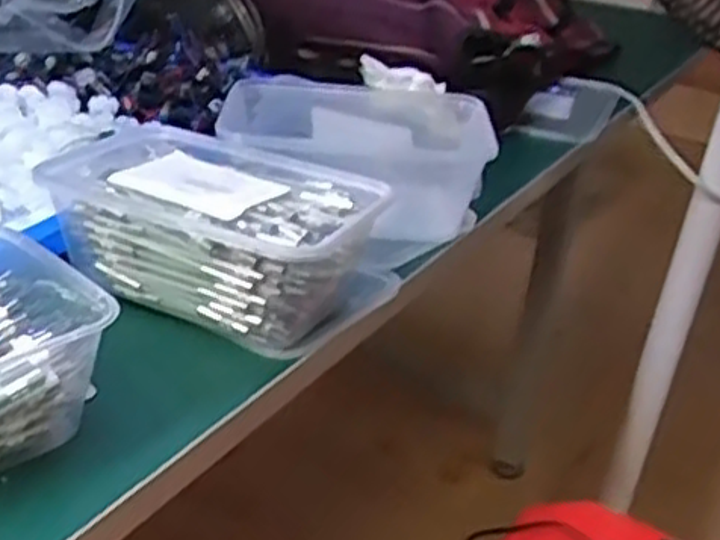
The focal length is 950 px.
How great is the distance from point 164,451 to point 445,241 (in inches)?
8.66

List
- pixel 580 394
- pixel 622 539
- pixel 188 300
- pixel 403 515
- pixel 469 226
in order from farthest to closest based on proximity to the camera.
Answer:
1. pixel 580 394
2. pixel 403 515
3. pixel 622 539
4. pixel 469 226
5. pixel 188 300

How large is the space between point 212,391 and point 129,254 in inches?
3.27

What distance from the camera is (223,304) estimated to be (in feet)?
1.554

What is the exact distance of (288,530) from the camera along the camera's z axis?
1.296m

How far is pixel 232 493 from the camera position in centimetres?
129.4

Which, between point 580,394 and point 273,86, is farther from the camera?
point 580,394

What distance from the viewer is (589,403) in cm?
147.9

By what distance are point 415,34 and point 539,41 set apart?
0.983ft

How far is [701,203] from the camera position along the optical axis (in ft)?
2.694

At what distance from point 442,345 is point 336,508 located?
338 millimetres

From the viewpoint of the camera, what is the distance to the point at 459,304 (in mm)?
1453

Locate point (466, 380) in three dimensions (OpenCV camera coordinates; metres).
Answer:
(0.172, 0.178, 1.535)

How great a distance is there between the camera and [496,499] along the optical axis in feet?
4.509

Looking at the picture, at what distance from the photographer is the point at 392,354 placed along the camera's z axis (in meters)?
1.570

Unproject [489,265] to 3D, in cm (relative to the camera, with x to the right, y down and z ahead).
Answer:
(18.5, -0.7, 136.1)

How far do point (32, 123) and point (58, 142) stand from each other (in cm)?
3.0

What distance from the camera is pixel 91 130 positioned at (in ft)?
2.069

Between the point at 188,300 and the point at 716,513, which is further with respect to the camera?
the point at 716,513

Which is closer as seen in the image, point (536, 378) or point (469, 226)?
point (469, 226)

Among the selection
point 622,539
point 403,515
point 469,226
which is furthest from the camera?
point 403,515

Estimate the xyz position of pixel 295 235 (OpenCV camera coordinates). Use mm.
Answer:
(-32, -17, 464)

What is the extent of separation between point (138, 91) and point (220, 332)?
0.282 m
